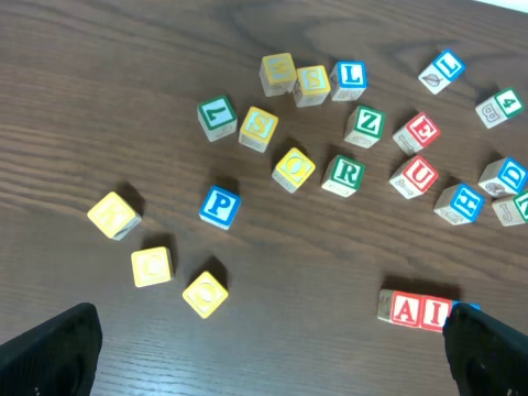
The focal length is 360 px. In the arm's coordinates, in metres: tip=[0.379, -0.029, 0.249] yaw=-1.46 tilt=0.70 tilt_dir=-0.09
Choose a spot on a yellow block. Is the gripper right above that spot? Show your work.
Yellow block: pixel (205, 295)
Going straight down, the gripper lands at: (226, 293)
Gap right in the image: about -0.019 m
Gap up in the image: about -0.002 m
Image right, in the arm's axes = (cos(yaw), sin(yaw)) = (cos(-1.46), sin(-1.46)) = (0.111, -0.994)
Image up, in the arm's axes = (-sin(yaw), cos(yaw)) = (0.994, 0.111)
Move = gap right * image right + gap up * image up = -0.019 * (0.111, -0.994) + (-0.002) * (0.994, 0.111) = (-0.004, 0.019) m
Goal = tip + move = (0.379, -0.029) + (-0.004, 0.019) = (0.375, -0.010) m
Distance to move = sqrt((-0.004)^2 + 0.019^2) = 0.019 m
Lined up (within 0.02 m)? 0.019 < 0.02, so yes
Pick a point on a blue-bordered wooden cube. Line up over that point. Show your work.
Blue-bordered wooden cube: pixel (221, 204)
Going straight down, the gripper lands at: (226, 293)
Gap right in the image: about -0.007 m
Gap up in the image: about 0.079 m
Image right, in the arm's axes = (cos(yaw), sin(yaw)) = (cos(-1.46), sin(-1.46)) = (0.111, -0.994)
Image up, in the arm's axes = (-sin(yaw), cos(yaw)) = (0.994, 0.111)
Move = gap right * image right + gap up * image up = -0.007 * (0.111, -0.994) + 0.079 * (0.994, 0.111) = (0.078, 0.016) m
Goal = tip + move = (0.379, -0.029) + (0.078, 0.016) = (0.457, -0.013) m
Distance to move = sqrt(0.078^2 + 0.016^2) = 0.080 m
Already lined up (within 0.02 m)? 0.080 >= 0.02, so no
